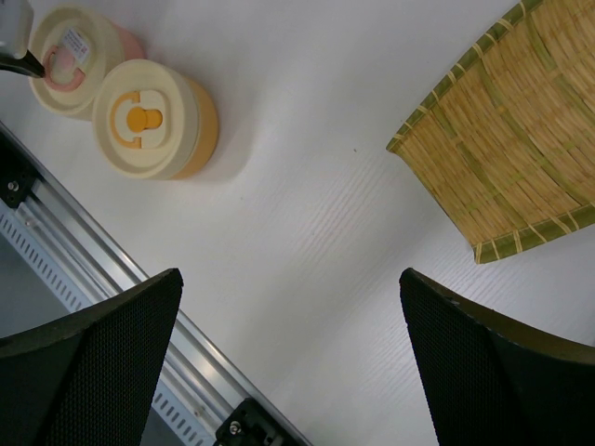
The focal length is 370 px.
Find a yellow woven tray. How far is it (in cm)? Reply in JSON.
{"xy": [498, 143], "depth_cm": 29.6}
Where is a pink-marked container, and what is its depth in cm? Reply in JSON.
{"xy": [77, 44], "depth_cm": 37.5}
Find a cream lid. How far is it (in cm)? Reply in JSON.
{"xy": [145, 111], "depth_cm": 35.1}
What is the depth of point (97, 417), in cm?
8.7
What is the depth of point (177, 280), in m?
0.144
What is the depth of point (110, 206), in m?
0.460
